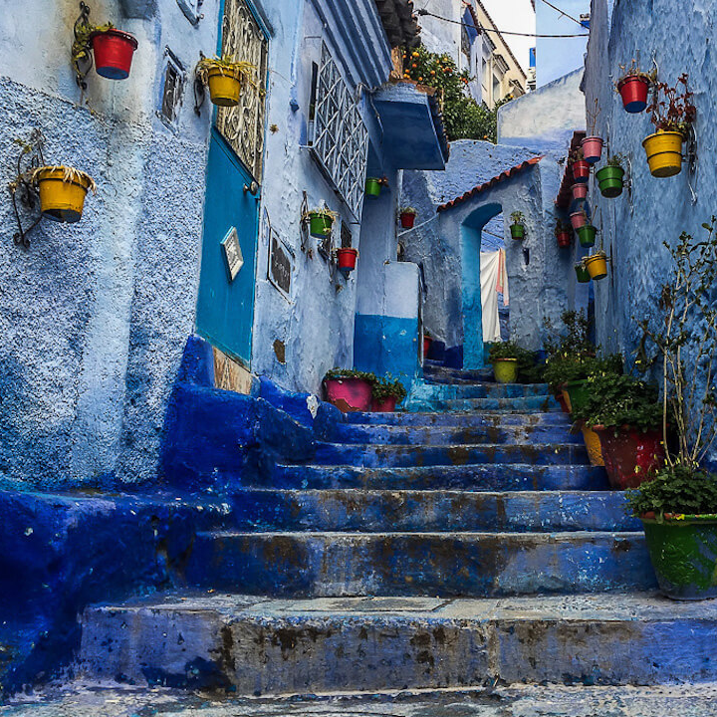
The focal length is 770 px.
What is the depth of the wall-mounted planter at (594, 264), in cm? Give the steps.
Opposite edges: (593, 254), (603, 278)
Physical size ~ 27.9 cm
Size in the image = sqrt((603 - 593)**2 + (278 - 254)**2) = 26 px
Depth = focal length * physical size / size in the image = 770 * 27.9 / 26 = 826.3 cm
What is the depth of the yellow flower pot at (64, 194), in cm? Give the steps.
Opposite edges: (35, 184), (94, 184)
Physical size ~ 24.5 cm
Size in the image = 94 - 35 = 59 px
Depth = focal length * physical size / size in the image = 770 * 24.5 / 59 = 319.7 cm
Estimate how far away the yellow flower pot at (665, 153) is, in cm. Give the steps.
Opposite edges: (662, 130), (662, 177)
Physical size ~ 27.8 cm
Size in the image = 177 - 130 = 47 px
Depth = focal length * physical size / size in the image = 770 * 27.8 / 47 = 455.4 cm
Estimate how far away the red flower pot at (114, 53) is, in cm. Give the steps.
Opposite edges: (113, 28), (113, 79)
Physical size ~ 23.6 cm
Size in the image = 79 - 28 = 51 px
Depth = focal length * physical size / size in the image = 770 * 23.6 / 51 = 356.3 cm
